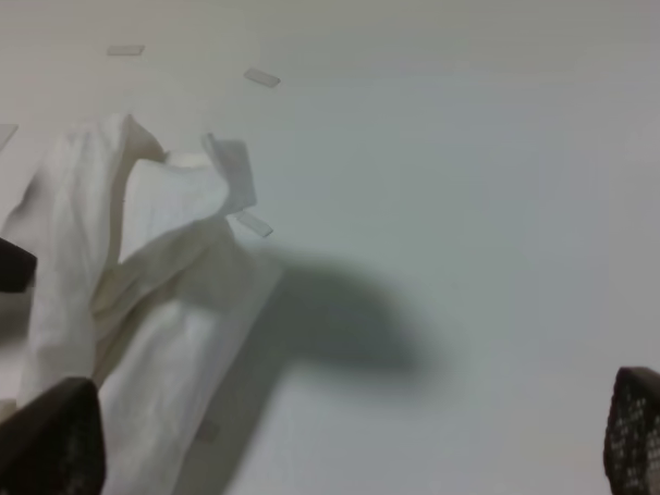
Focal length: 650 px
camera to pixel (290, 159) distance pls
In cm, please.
48.0
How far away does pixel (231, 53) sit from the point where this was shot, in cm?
55.5
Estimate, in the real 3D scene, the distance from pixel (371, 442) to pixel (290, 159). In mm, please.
217
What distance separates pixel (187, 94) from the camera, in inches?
20.9
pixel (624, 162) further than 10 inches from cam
Yep.
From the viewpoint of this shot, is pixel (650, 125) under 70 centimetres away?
Yep.
